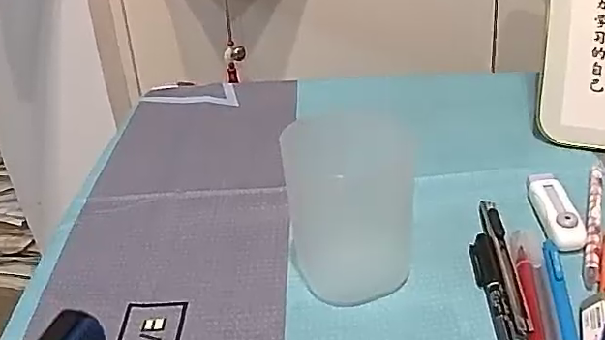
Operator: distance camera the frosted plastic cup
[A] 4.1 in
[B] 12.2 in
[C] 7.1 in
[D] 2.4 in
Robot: B
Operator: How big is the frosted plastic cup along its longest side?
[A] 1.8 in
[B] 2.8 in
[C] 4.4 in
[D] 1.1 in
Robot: C
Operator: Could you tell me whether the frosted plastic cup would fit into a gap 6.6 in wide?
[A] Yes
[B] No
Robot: A
